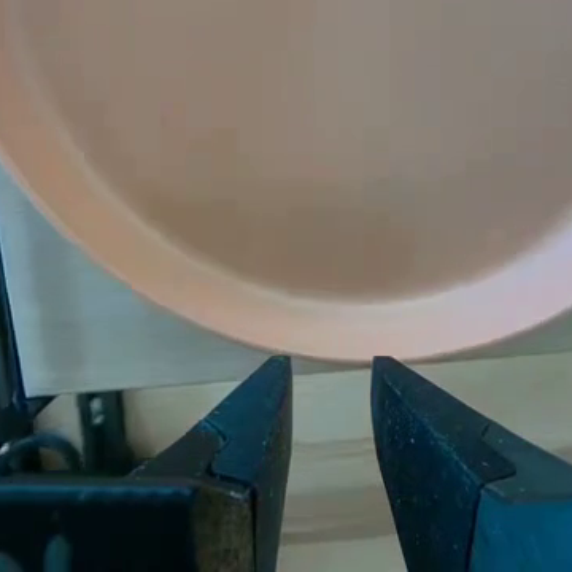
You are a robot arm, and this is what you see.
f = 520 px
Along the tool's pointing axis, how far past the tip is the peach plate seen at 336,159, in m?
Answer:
0.049
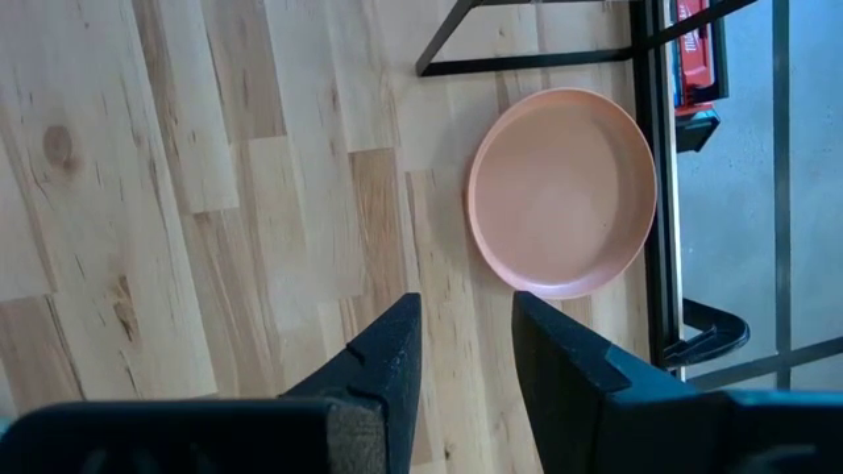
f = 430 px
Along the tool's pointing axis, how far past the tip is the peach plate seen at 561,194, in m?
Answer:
0.292
